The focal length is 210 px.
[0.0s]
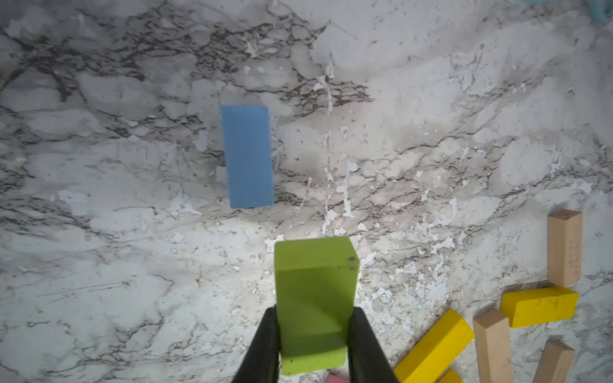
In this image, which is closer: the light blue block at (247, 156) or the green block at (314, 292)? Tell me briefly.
Looks like the green block.

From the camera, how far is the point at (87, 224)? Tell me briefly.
It's about 13.5 cm away.

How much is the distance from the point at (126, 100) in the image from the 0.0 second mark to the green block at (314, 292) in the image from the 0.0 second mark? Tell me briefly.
Best guess: 15.2 cm.

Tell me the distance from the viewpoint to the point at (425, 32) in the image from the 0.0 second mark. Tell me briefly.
Depth: 16.4 cm.

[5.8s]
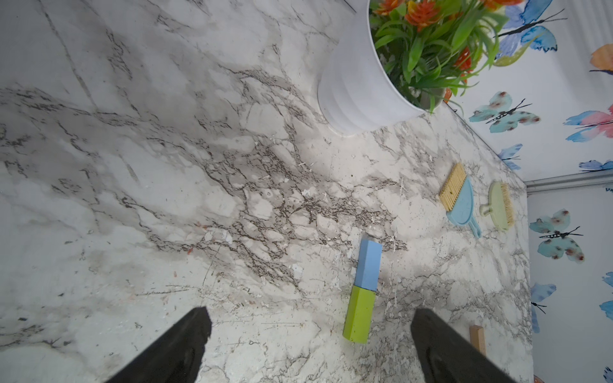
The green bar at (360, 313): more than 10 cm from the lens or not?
Yep

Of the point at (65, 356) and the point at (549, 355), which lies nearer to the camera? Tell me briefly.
Looks like the point at (65, 356).

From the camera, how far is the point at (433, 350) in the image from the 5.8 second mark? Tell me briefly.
Close to 7.8 cm.

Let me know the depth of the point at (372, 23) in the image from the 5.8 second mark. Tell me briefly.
19.8 cm or so.

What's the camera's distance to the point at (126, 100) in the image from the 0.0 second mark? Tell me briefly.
Around 12.9 cm.

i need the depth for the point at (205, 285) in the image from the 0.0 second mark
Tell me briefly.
The point at (205, 285) in the image from the 0.0 second mark sits about 15.8 cm away.

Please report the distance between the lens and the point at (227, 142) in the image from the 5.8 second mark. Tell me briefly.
About 22.9 cm from the camera.

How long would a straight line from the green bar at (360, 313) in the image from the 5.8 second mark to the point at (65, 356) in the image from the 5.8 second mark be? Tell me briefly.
Roughly 27.1 cm.

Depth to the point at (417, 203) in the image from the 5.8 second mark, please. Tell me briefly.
Close to 38.4 cm.

